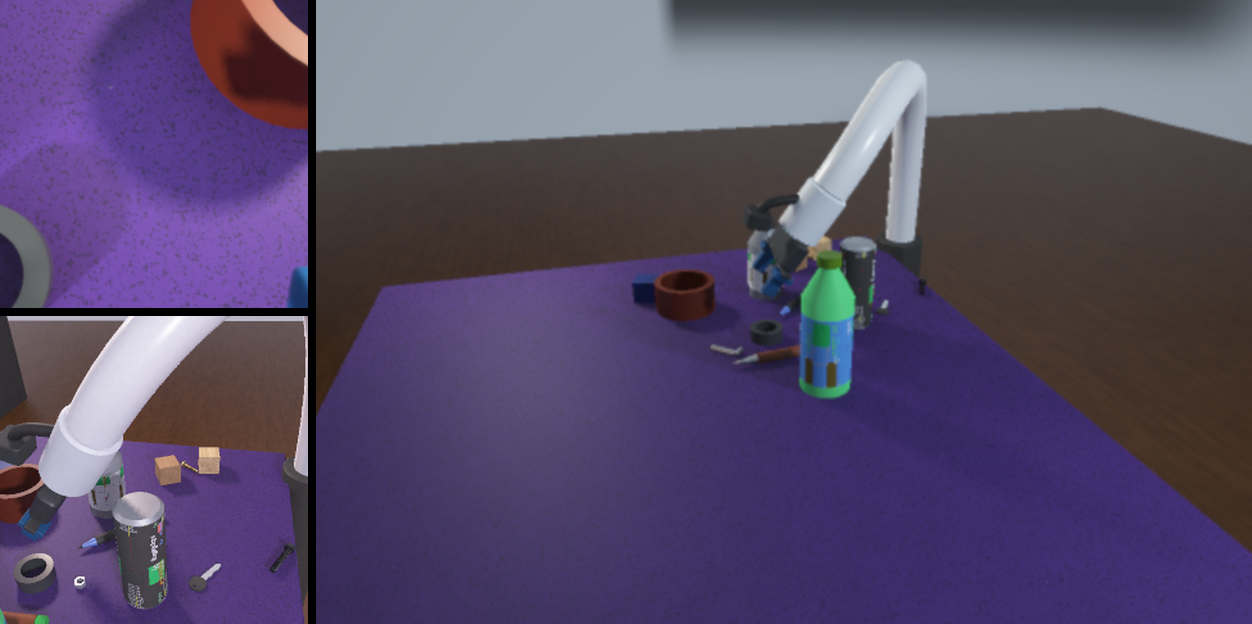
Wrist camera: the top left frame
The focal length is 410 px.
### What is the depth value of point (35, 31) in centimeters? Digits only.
17.2

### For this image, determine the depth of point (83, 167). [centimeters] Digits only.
16.2

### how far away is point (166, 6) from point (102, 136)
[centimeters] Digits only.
6.7

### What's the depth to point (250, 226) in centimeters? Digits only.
16.8

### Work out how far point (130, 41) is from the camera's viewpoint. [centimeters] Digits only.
17.8

